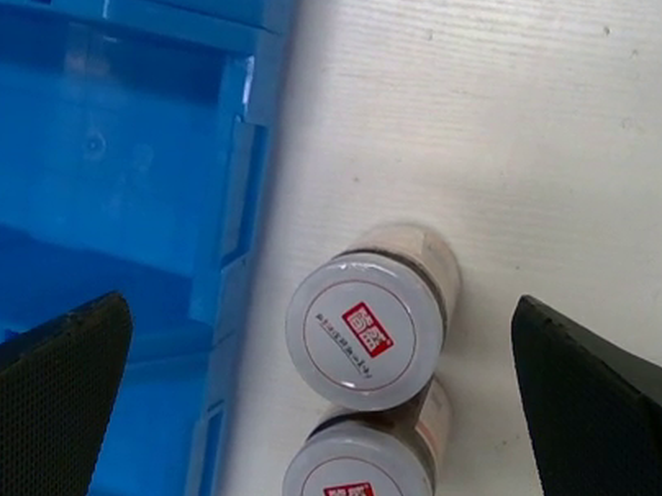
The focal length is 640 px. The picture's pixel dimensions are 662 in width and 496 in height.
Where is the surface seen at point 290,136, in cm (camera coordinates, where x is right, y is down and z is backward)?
(-2.1, -5.9, -34.0)

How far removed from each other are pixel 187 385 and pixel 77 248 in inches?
4.90

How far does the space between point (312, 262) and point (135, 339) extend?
10.6 centimetres

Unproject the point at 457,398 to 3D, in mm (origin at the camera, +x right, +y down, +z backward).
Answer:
(67, 80, -340)

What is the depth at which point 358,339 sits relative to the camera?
0.25 m

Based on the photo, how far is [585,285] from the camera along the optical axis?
312 millimetres

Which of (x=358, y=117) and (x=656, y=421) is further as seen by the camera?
(x=358, y=117)

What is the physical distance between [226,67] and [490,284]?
0.17 meters

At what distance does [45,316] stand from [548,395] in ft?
0.77

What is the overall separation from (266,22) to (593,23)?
15.1 centimetres

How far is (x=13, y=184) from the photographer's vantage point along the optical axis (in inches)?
15.36

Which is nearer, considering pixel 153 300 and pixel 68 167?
pixel 153 300

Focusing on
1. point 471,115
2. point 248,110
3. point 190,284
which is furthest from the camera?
point 190,284

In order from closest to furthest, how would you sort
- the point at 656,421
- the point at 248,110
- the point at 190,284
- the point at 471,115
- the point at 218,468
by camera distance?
the point at 656,421
the point at 248,110
the point at 471,115
the point at 190,284
the point at 218,468

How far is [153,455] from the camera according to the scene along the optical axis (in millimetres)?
396

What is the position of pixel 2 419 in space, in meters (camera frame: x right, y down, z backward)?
(-0.049, 0.026, -0.097)

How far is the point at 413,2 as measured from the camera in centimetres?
31.2

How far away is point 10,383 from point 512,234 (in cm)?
26.0

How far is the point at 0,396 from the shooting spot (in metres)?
0.10

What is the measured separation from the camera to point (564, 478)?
0.11 metres

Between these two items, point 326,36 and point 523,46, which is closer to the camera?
point 523,46

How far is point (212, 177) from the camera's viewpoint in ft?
0.98

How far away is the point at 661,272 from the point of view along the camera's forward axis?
301mm
